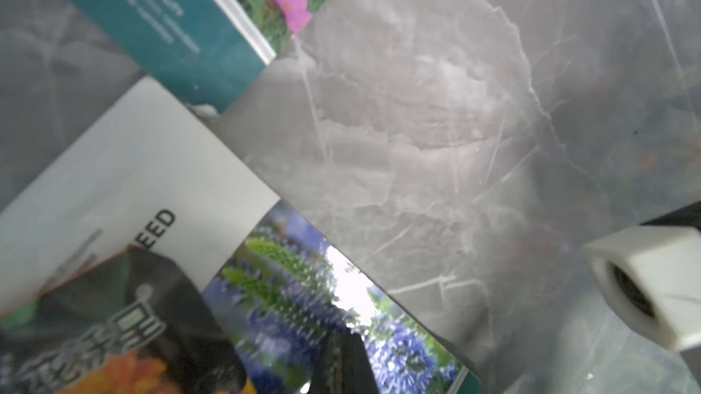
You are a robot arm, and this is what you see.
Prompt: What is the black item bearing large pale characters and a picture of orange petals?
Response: It appears to be a packet with a flower printed on it.

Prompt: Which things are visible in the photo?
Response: The photo shows a teal printed item, a white packet with purple-blue flowers, a black packet with orange petals, a white block-like part with a round opening, a dark pointed part at the bottom edge, and a grey marbled surface.

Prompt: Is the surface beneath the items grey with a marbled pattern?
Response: Yes, the surface is grey with a marbled pattern.

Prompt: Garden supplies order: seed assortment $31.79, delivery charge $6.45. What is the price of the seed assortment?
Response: $31.79

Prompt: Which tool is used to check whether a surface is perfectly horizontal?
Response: A spirit level

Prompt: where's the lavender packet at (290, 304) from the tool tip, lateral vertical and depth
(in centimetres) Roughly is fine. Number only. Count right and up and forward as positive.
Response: -2, 2, 0

